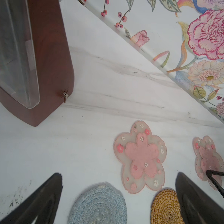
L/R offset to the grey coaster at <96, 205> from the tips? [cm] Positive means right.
-3.9
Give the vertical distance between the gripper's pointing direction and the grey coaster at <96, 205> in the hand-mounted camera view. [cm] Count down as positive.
+16.4
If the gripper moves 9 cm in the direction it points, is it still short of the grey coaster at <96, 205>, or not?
no
